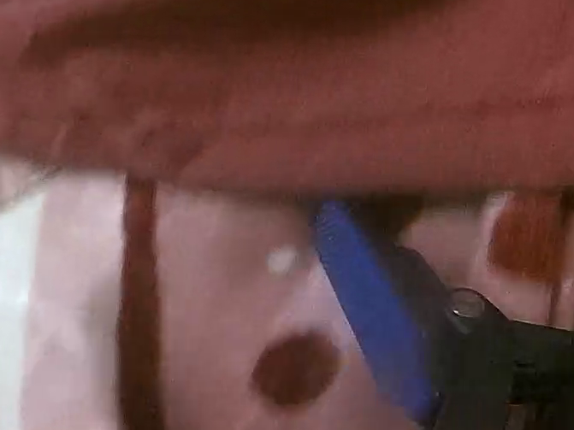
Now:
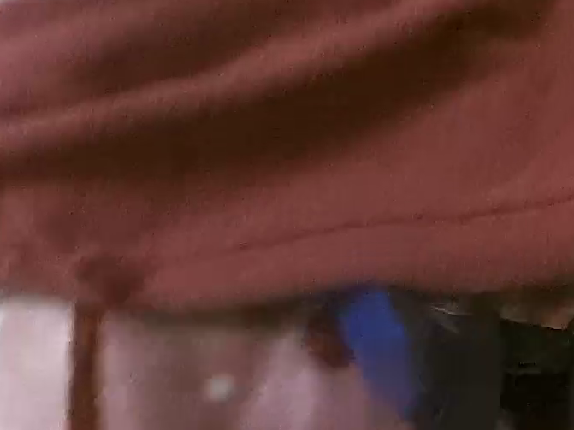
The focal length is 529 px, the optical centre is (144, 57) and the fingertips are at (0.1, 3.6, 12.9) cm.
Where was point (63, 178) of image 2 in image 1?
[128, 43]
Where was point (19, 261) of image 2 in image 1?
[74, 131]
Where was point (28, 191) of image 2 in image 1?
[92, 57]
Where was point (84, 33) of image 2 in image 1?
out of view
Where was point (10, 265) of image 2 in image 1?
[64, 136]
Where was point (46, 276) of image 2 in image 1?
[102, 144]
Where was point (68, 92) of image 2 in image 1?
out of view
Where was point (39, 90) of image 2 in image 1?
out of view
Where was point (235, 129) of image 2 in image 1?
out of view
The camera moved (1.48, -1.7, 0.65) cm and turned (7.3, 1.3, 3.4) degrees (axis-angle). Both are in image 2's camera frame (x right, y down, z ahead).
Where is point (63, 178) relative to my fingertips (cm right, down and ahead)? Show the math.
In image 1: (128, 43)
Lens distortion: small
Corrected for the turn = (128, 43) rotated by (-7.3, -1.3, -3.4) degrees = (117, 112)
Parallax in y = 112 - 178 = -66 px
Pixels from centre = 112 - 57 = 55 px
Depth = (focal length * move down - pixels from centre * move ahead) / parallax = (529 * (-1.7) - 55 * 0.65) / (-66) = (-899.3 - 35.75) / (-66) = -935.05 / (-66) = 14.2 cm
Right of the camera = (x - centre x) * depth / focal length = (63 - 144) * 14.2 / 529 = -2.2 cm
Down from the camera = (y - centre y) * depth / focal length = (178 - 57) * 14.2 / 529 = 3.2 cm
From the fingertips = (right, down, depth) - fingertips = (-2.2, 3.2, 14.2) - (0.1, 3.6, 12.9) = (-2.3, -0.4, 1.3) cm
Between the fingers? maybe
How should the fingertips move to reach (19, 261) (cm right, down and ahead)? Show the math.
In image 1: (74, 131)
Lens distortion: too large to triangulate
Depth by eye ≈ 14.4 cm
Right of the camera ≈ -3.7 cm
Down from the camera ≈ 6.0 cm
From the fingertips = (right, down, depth) - fingertips = (-3.7, 6.0, 14.4) - (0.1, 3.6, 12.9) = (-3.8, 2.4, 1.5) cm
Between the fingers? no
